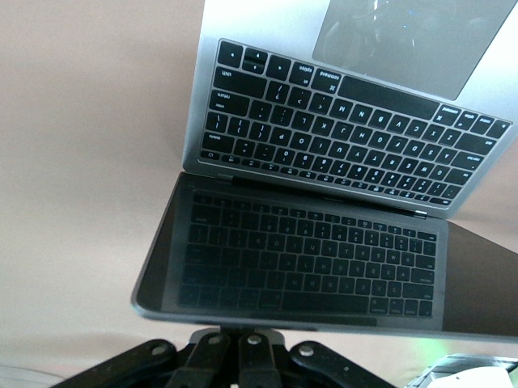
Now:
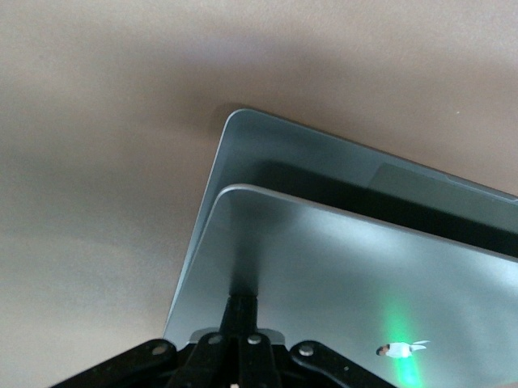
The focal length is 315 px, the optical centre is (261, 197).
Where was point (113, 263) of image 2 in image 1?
[139, 58]
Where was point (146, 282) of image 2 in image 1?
[167, 79]
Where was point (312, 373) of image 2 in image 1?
on the gripper
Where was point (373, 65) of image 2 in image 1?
out of view
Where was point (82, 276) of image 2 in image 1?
[115, 74]
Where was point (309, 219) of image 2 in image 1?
out of view
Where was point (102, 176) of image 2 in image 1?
out of view
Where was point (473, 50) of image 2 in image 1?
out of view
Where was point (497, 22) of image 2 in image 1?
out of view
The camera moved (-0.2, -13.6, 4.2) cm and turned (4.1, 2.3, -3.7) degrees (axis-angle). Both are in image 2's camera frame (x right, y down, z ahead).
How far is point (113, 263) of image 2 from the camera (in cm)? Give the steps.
Same point in image 1: (139, 58)
Lens distortion: small
Without the rotation = (139, 58) rotated by (-4.1, -2.3, 3.7) degrees = (137, 74)
Disparity in y = 74 - 263 = -189 px
Pixels from centre = 74 - 197 = -123 px
Depth = (focal length * move down - pixels from centre * move ahead) / disparity = (315 * (-13.6) - (-123) * 4.2) / (-189) = (-4284 - (-516.6)) / (-189) = -3767.4 / (-189) = 19.9 cm
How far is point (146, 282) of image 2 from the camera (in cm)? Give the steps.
Same point in image 1: (167, 79)
Lens distortion: small
Without the rotation = (167, 79) rotated by (-4.1, -2.3, 3.7) degrees = (163, 97)
Disparity in y = 97 - 282 = -185 px
Pixels from centre = 97 - 197 = -100 px
Depth = (focal length * move down - pixels from centre * move ahead) / disparity = (315 * (-13.6) - (-100) * 4.2) / (-185) = (-4284 - (-420)) / (-185) = -3864 / (-185) = 20.9 cm
